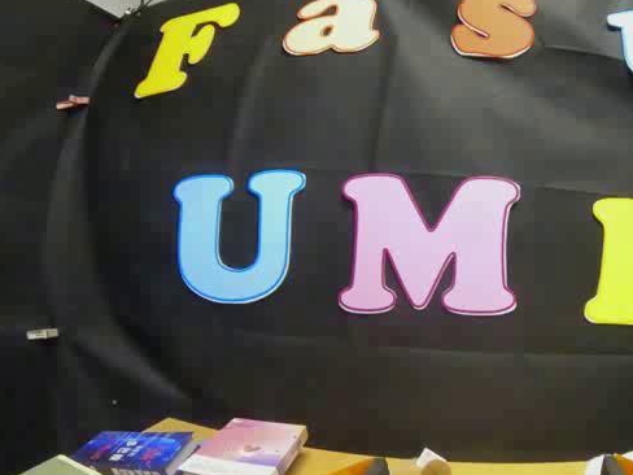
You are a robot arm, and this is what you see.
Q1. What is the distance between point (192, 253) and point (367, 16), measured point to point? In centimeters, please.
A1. 74.2 centimetres

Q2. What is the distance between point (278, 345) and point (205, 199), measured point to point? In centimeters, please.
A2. 41.4 centimetres

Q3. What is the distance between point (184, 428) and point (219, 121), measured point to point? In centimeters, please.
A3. 83.1 centimetres

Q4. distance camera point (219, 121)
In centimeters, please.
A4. 99.8 centimetres

